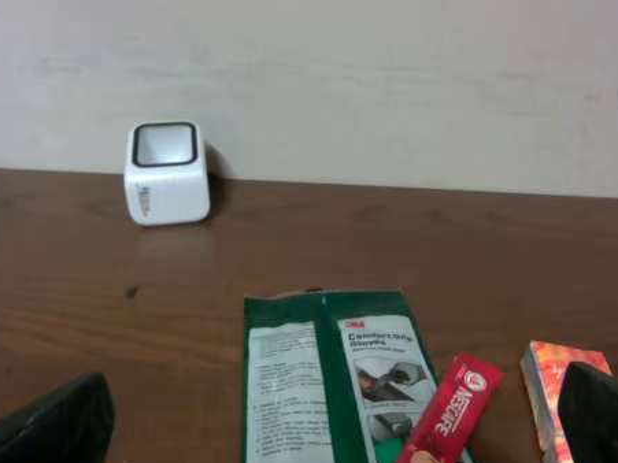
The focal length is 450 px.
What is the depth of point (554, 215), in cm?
55.1
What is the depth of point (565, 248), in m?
0.483
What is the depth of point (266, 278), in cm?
42.3
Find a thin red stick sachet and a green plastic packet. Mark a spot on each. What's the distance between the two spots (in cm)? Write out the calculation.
Thin red stick sachet: pixel (430, 454), depth ~ 24.5 cm
Green plastic packet: pixel (339, 371), depth ~ 30.5 cm
Difference across the image ~ 5.7 cm
Depth difference = 30.5 - 24.5 = 6.0 cm
Straight-line distance = sqrt(difference across the image**2 + depth difference**2) = sqrt(5.7**2 + 6.0**2) = 8.3 cm
